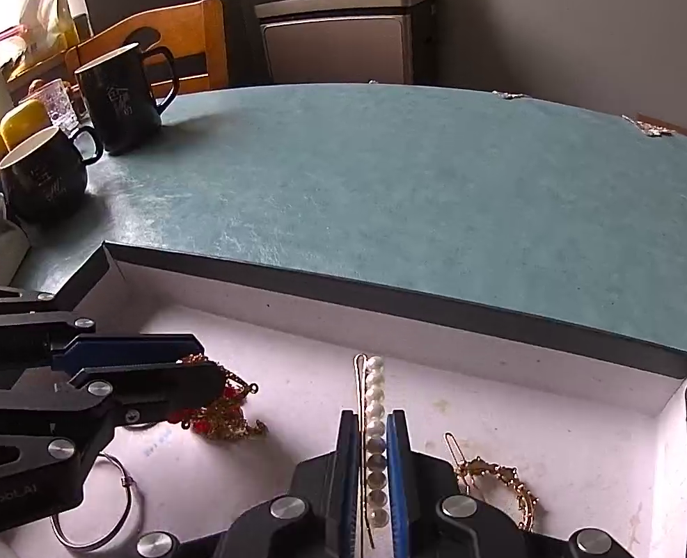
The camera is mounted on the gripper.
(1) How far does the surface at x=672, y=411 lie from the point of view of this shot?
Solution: Approx. 0.126 meters.
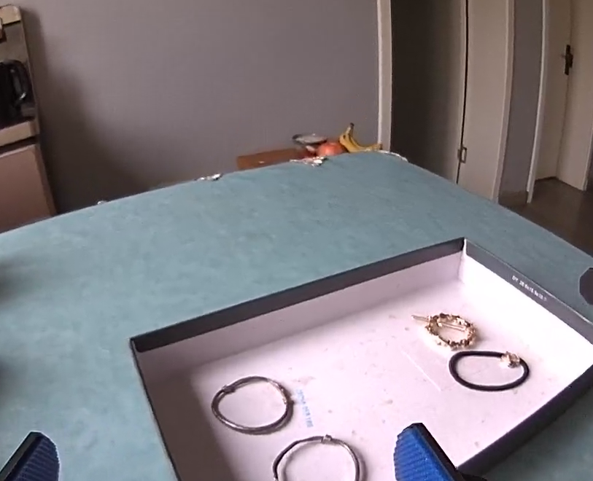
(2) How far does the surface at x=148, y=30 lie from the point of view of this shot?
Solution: Approx. 1.274 meters.
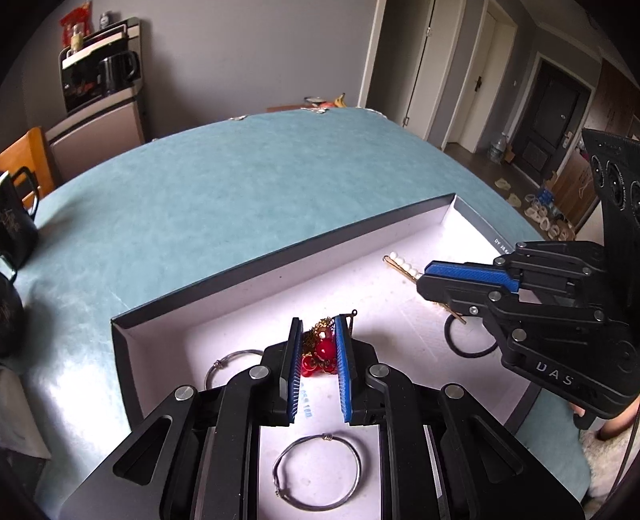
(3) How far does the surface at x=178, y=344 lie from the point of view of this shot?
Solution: Approx. 0.135 meters.
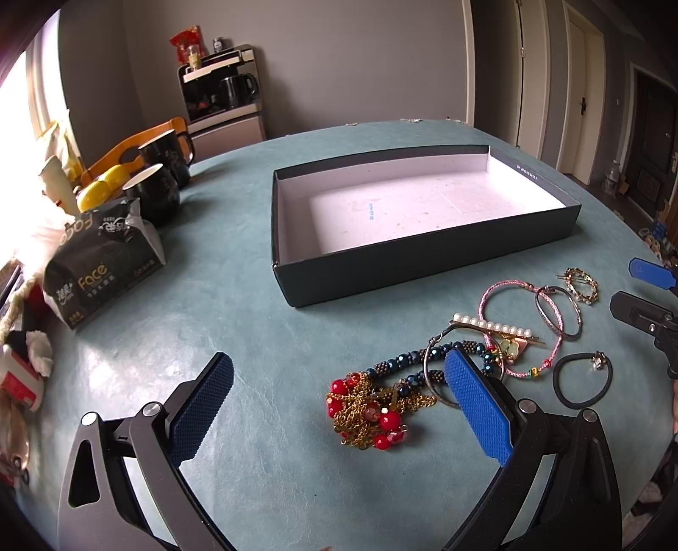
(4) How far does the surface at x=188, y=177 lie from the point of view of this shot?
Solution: Approx. 0.426 meters.
